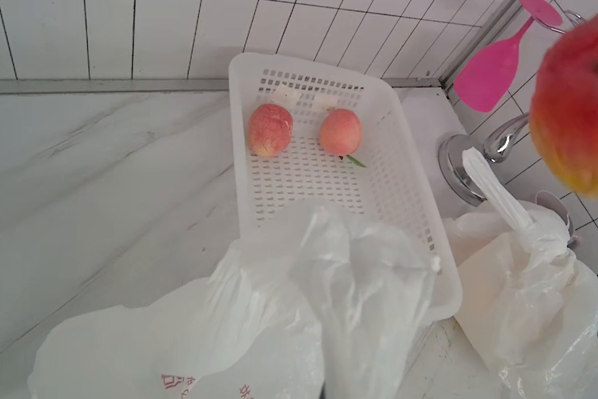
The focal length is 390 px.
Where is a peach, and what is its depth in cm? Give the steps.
Pixel: (272, 121)
Opposite edges: (267, 156), (272, 104)
Size in the image = sqrt((272 - 267)^2 + (156 - 104)^2) = 52 px
True size: about 6.8 cm
Distance = focal length * true size / size in the image = 390 * 6.8 / 52 = 51.0 cm
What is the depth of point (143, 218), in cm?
44.7
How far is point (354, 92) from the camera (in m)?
0.611
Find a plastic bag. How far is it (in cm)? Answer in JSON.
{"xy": [532, 322], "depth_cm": 47.0}
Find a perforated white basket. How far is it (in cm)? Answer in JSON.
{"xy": [382, 190], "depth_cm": 59.9}
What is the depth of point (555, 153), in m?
0.167
